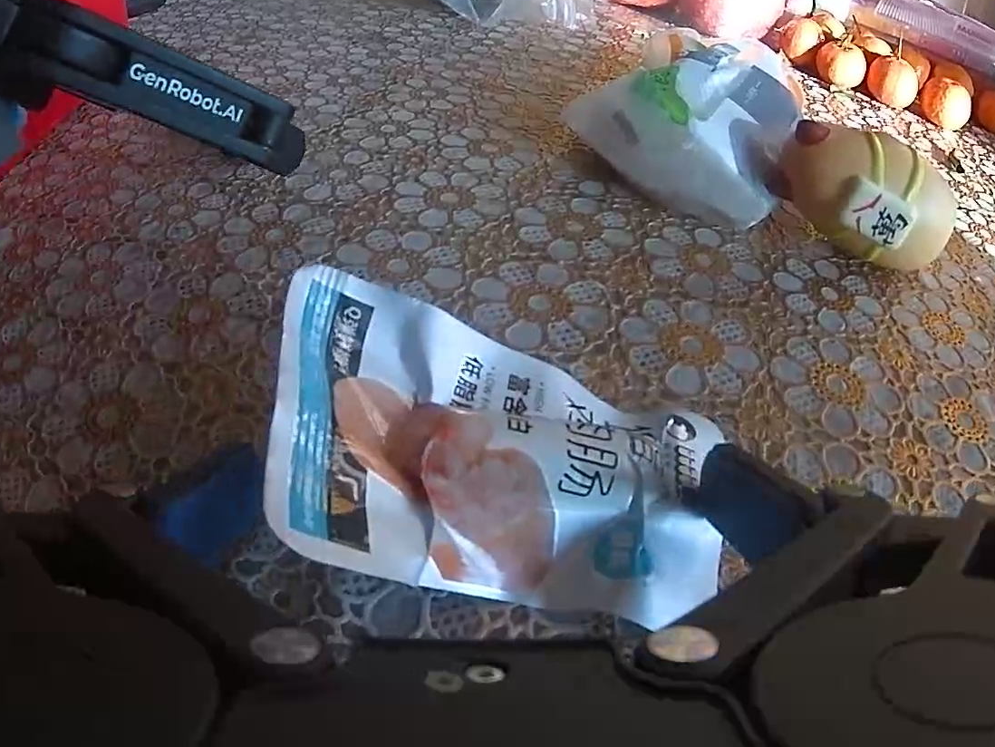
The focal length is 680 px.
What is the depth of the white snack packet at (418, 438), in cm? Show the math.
Physical span ≈ 8.2 cm
Edges: (276, 402), (683, 507)
Span in the image = √((683 - 276)² + (507 - 402)²) = 420 px
Depth = focal length · physical span / span in the image = 680 · 8.2 / 420 = 13.3 cm
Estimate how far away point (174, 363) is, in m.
0.181
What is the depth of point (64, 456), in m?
0.152
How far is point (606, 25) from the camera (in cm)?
44.1
